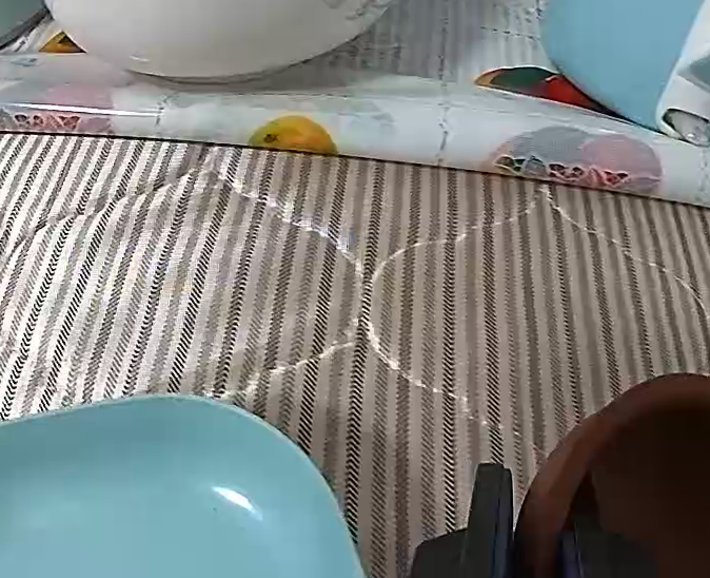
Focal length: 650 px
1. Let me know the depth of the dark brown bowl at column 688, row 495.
Depth: 12.1 cm.
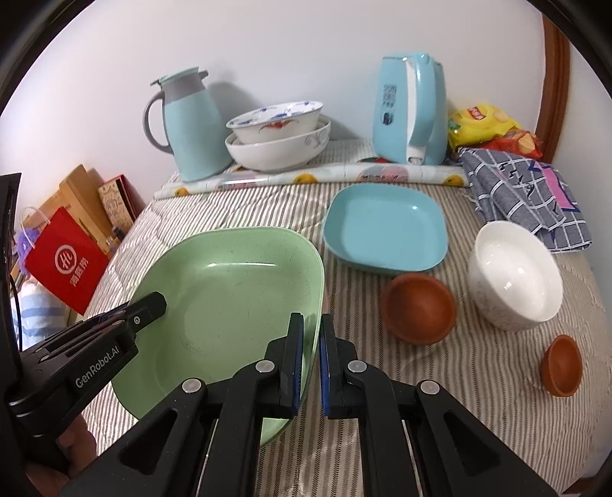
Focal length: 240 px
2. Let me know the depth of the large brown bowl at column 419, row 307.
Depth: 20.8 cm.
